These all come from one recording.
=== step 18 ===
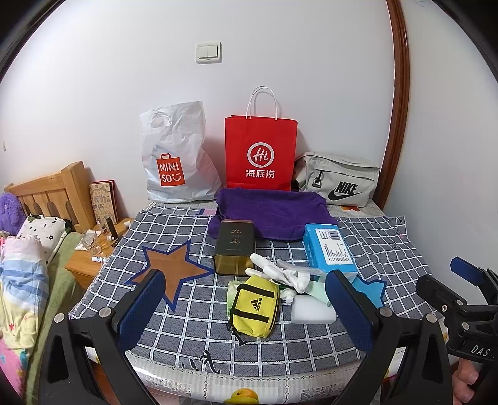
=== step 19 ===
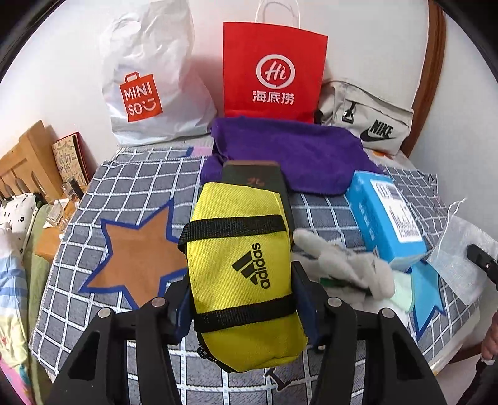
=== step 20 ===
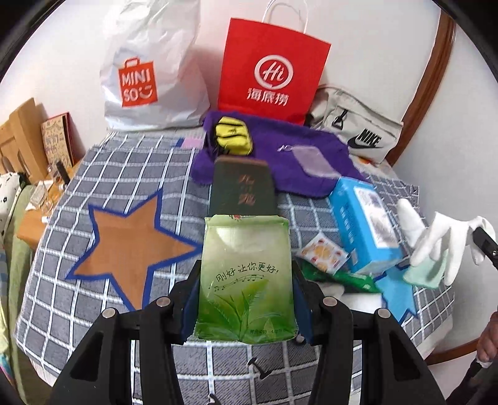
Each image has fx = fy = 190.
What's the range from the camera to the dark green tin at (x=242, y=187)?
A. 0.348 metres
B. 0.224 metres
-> B
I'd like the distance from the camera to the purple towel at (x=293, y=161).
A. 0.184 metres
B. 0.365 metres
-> B
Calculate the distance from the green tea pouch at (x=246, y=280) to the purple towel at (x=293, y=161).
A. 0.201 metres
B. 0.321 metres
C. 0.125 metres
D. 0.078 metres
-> B
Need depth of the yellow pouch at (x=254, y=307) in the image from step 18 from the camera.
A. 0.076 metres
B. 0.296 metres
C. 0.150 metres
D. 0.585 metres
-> B
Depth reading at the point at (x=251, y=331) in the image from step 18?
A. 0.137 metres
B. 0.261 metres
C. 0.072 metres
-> B
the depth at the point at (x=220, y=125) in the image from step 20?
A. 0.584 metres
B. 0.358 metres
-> B
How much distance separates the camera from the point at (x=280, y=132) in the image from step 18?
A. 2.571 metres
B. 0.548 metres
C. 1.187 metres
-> B
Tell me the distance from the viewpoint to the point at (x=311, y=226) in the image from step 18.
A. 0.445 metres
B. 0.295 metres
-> A
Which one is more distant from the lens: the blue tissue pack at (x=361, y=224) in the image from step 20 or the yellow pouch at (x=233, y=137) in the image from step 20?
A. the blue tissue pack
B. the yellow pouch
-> B
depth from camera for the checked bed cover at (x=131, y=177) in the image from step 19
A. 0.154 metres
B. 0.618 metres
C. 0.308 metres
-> C
